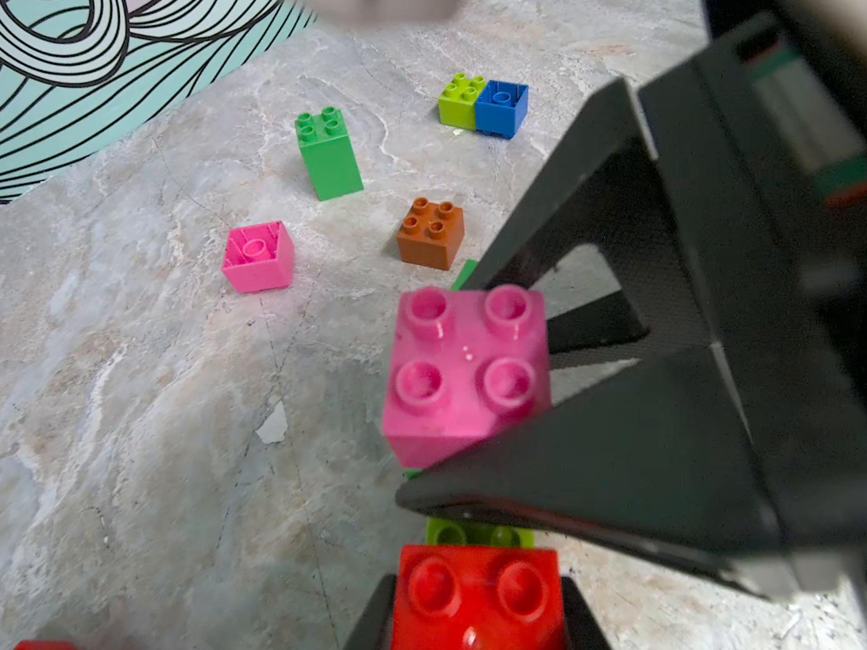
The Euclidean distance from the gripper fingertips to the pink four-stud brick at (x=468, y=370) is 4.9 centimetres.
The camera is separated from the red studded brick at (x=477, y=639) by 7.5 centimetres.
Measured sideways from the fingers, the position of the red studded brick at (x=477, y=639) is 0.1 centimetres to the right.
